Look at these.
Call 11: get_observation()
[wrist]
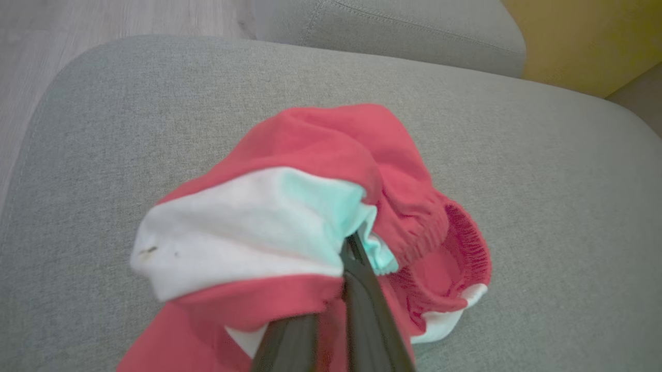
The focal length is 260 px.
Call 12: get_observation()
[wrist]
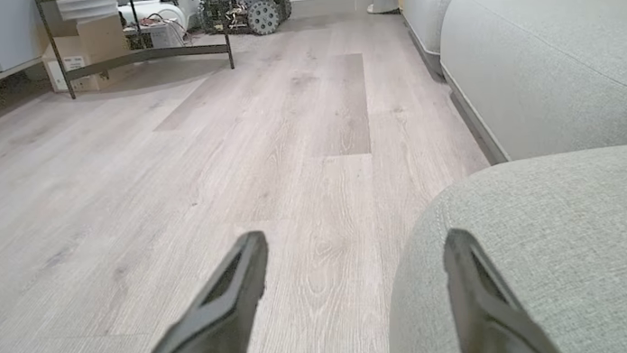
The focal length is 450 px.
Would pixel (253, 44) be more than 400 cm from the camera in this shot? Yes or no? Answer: No
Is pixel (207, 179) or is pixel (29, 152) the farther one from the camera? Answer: Pixel (29, 152) is farther.
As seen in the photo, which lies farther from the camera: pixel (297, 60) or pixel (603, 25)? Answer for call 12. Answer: It would be pixel (297, 60).
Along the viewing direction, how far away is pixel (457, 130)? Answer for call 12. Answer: That's 122.9 cm.
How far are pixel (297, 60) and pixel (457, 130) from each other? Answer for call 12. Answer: They're about 114.9 cm apart.
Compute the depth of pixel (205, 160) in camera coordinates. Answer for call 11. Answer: 19.8 cm.
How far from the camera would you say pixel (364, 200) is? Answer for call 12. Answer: It's roughly 97.3 cm from the lens.
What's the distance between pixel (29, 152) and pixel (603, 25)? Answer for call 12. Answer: Just about 160.4 cm.
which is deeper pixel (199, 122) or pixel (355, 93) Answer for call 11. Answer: It's pixel (355, 93).
